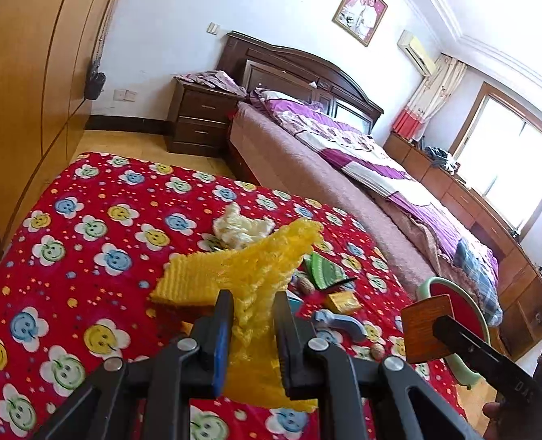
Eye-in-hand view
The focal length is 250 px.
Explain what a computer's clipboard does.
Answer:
It temporarily stores copied or cut data so that it can be pasted elsewhere.
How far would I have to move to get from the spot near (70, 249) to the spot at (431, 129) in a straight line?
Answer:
3.93 metres
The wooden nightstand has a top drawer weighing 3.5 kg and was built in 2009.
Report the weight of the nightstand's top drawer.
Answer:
3.5 kg
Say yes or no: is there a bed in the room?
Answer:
Yes
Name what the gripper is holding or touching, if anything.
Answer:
A yellow cloth
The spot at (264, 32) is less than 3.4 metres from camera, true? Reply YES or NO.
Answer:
YES
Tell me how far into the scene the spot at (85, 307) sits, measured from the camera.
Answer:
0.15 metres
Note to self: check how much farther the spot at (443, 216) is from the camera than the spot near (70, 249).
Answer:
1.27 metres
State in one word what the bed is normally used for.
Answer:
Sleeping
